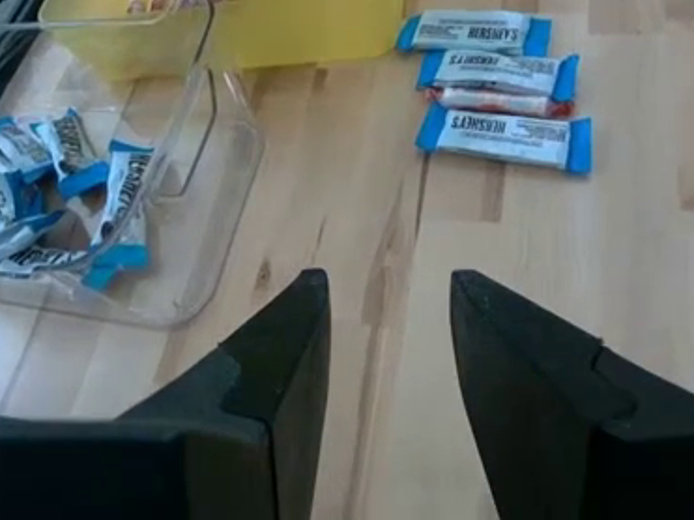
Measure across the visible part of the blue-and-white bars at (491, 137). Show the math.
True span ≈ 9.5 cm
Opposite edges: (419, 130), (590, 147)
Span in pixels = √((590 − 419)² + (147 − 130)²) = 172 px
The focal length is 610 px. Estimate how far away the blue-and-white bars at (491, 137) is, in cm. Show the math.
Distance from the camera = focal length × true span ÷ span in pixels = 610 × 9.5 ÷ 172 = 33.7 cm
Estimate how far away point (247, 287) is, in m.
0.344
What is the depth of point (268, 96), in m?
0.417
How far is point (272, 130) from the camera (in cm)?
40.0
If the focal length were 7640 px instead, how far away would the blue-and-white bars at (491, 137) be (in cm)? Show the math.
Distance from the camera = focal length × true span ÷ span in pixels = 7640 × 9.5 ÷ 172 = 422.0 cm
